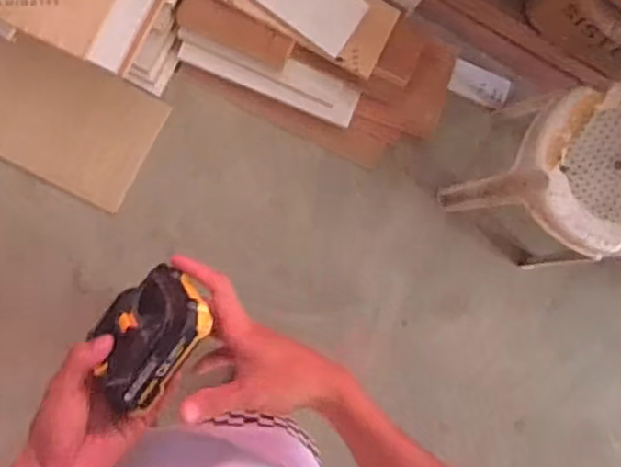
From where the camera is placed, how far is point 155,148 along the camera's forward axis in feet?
4.991

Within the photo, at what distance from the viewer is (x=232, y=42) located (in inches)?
56.03

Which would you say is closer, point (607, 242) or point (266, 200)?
point (607, 242)

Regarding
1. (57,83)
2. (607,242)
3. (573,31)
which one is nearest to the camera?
(607,242)

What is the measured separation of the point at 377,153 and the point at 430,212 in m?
0.198

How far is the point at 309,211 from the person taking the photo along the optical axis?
160.7 centimetres

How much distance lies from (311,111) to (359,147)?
0.146 meters

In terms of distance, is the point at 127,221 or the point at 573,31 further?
the point at 127,221

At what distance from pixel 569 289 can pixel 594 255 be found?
457mm

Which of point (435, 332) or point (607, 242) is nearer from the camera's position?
point (607, 242)

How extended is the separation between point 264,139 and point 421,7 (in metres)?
0.476

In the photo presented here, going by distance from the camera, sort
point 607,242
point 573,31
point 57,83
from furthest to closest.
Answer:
point 57,83 > point 573,31 > point 607,242

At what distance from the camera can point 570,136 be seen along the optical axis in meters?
1.180

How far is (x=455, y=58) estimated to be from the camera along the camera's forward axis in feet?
4.971

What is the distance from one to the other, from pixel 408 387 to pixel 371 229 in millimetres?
418

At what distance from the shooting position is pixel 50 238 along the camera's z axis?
1.516 meters

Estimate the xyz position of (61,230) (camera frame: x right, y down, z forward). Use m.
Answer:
(-0.599, -0.008, 1.513)

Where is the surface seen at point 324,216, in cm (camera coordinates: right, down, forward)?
(3.6, -4.3, 160.4)

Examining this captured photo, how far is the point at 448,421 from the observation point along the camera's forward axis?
1.623 metres

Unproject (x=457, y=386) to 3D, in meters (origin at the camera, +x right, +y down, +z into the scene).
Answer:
(0.381, 0.395, 1.626)

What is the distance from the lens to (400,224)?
1.584 m

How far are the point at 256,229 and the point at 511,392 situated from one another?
0.800 m

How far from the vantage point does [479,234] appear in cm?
157.4
